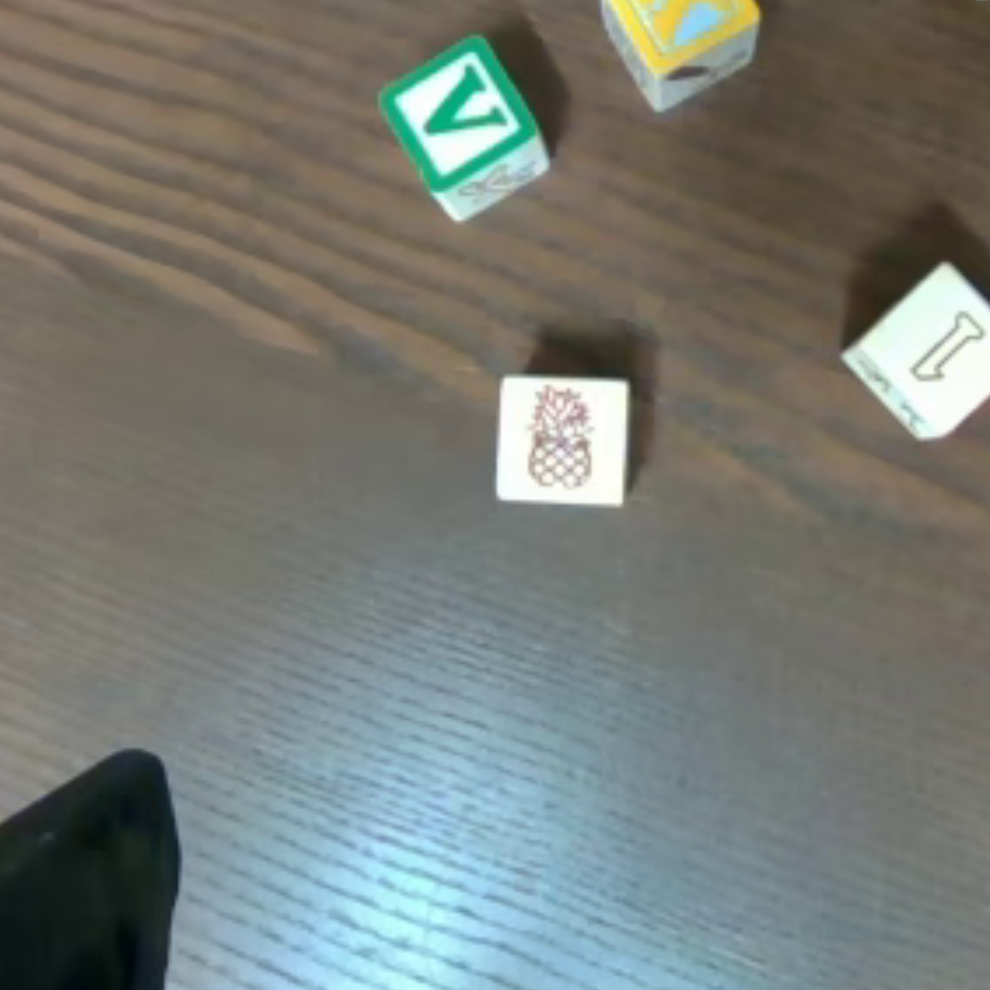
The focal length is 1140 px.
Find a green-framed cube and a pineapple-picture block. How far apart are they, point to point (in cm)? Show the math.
Green-framed cube: pixel (453, 106), depth: about 27.5 cm
Pineapple-picture block: pixel (564, 414), depth: about 27.0 cm
Difference across the image: about 7.9 cm
Depth difference = 27.5 - 27.0 = 0.5 cm
Total distance = sqrt(difference across the image^2 + depth difference^2) = sqrt(7.9^2 + 0.5^2) = 7.9 cm
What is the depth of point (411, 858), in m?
0.30
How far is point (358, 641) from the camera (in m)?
0.30
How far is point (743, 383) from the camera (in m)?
0.30
